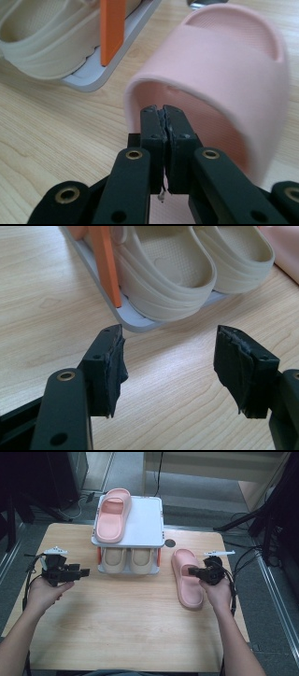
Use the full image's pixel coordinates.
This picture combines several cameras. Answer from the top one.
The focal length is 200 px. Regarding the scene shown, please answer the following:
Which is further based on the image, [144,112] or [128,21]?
[128,21]

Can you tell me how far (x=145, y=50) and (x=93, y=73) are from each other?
0.063 metres

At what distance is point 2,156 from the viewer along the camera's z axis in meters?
0.208

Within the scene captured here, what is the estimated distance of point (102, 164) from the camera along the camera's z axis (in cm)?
17.9

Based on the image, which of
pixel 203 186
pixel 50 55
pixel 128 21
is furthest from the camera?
pixel 128 21

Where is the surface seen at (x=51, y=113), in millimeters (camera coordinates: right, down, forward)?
(-108, 2, 219)

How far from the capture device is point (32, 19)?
8.75 inches

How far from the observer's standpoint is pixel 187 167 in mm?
79

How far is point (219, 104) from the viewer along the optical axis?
0.108 meters

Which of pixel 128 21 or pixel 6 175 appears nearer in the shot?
pixel 6 175

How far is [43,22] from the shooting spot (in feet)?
0.740

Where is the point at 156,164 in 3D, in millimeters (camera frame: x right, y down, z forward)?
(3, 21, 79)

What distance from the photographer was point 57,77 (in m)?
0.215

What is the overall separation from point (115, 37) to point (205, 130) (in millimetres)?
129

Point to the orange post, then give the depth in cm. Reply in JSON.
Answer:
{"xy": [111, 28], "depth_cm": 19.9}

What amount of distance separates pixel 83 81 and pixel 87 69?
0.66 inches

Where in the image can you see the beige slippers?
(31, 32)

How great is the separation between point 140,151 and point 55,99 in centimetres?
18.7

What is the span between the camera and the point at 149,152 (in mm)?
78
